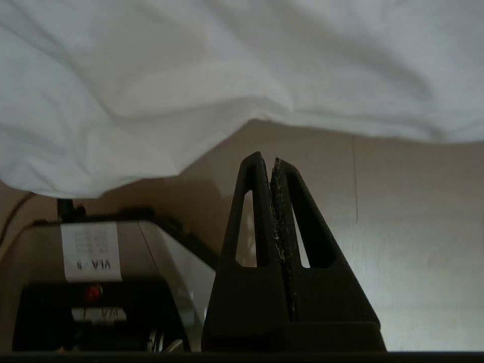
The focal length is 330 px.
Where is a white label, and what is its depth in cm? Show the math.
Pixel: (89, 238)
Endpoints: (89, 223), (92, 281)
Size in the image = √((92 − 89)² + (281 − 223)²) = 58 px
Real size ≈ 10.0 cm
Distance = focal length × real size ÷ size in the image = 330 × 10.0 ÷ 58 = 56.9 cm
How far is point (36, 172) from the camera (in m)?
0.321
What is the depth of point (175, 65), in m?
0.247
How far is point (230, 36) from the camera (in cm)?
23.2
